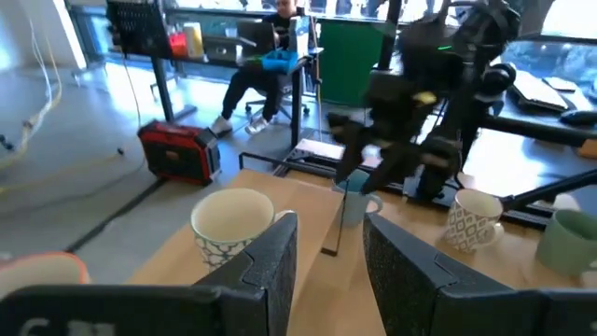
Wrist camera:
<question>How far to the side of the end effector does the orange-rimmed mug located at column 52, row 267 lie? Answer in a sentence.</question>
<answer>The side offset from the fingertips to the orange-rimmed mug located at column 52, row 267 works out to 0.22 m to the left.</answer>
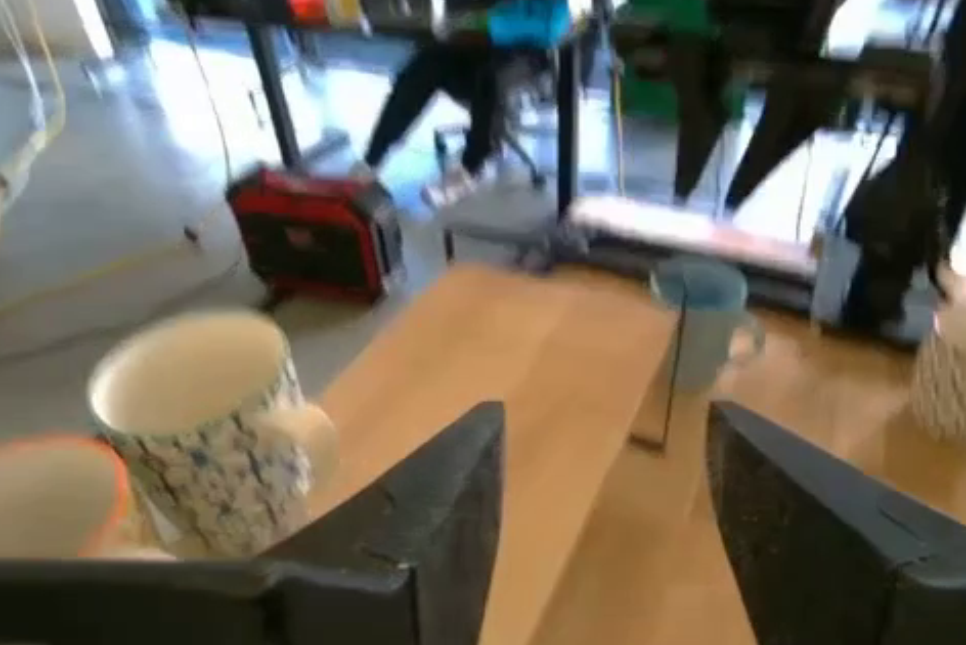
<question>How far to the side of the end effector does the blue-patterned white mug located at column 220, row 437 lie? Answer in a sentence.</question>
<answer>The side offset from the fingertips to the blue-patterned white mug located at column 220, row 437 works out to 0.15 m to the left.</answer>
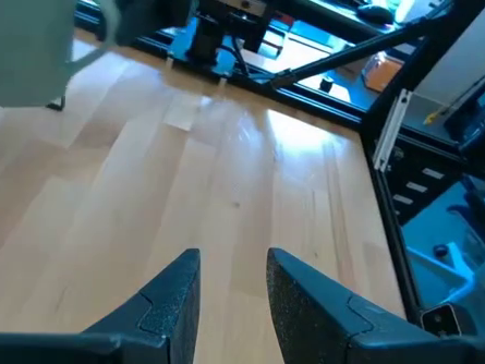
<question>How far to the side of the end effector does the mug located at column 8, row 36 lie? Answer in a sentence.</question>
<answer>The side offset from the fingertips to the mug located at column 8, row 36 works out to 0.12 m to the left.</answer>
